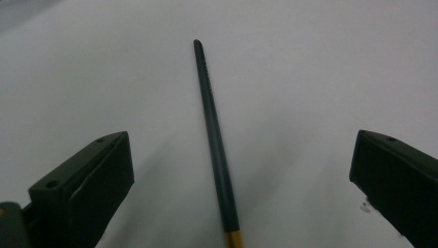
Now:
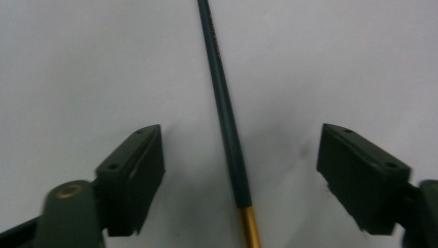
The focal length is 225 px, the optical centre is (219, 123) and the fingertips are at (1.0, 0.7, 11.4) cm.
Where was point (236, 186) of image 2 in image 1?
[224, 210]
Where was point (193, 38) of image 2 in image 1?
[189, 78]
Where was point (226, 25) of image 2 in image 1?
[219, 69]
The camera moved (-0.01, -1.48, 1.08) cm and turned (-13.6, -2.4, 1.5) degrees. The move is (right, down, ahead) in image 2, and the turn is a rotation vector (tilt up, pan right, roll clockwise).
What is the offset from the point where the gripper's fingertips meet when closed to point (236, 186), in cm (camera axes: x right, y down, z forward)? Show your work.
Match in image 1: (224, 210)
Lens distortion: small
Without the rotation = (224, 210) rotated by (13.6, 2.4, -1.5) degrees = (234, 153)
Shift in y = 153 - 186 = -33 px
Pixels from centre = 153 - 123 = 30 px
Depth = (focal length × move down - pixels from centre × move ahead) / shift = (225 × (-1.48) - 30 × 1.08) / (-33) = (-333 - 32.4) / (-33) = -365.4 / (-33) = 11.1 cm
Right of the camera = (x - centre x) × depth / focal length = (236 - 219) × 11.1 / 225 = 0.8 cm
Down from the camera = (y - centre y) × depth / focal length = (186 - 123) × 11.1 / 225 = 3.1 cm
Offset = (right, down, depth) - fingertips = (0.8, 3.1, 11.1) - (1.0, 0.7, 11.4) = (-0.2, 2.4, -0.3) cm
Would the fingertips close on that exact spot? no
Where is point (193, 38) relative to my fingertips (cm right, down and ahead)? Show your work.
Match in image 1: (189, 78)
Lens distortion: small
Without the rotation = (189, 78) rotated by (13.6, 2.4, -1.5) degrees = (195, 20)
Shift in y = 20 - 38 = -18 px
Pixels from centre = 20 - 123 = -103 px
Depth = (focal length × move down - pixels from centre × move ahead) / shift = (225 × (-1.48) - (-103) × 1.08) / (-18) = (-333 - (-111.24)) / (-18) = -221.76 / (-18) = 12.3 cm
Right of the camera = (x - centre x) × depth / focal length = (193 - 219) × 12.3 / 225 = -1.4 cm
Down from the camera = (y - centre y) × depth / focal length = (38 - 123) × 12.3 / 225 = -4.6 cm
Offset = (right, down, depth) - fingertips = (-1.4, -4.6, 12.3) - (1.0, 0.7, 11.4) = (-2.4, -5.3, 0.9) cm
Would the fingertips close on that exact spot? no
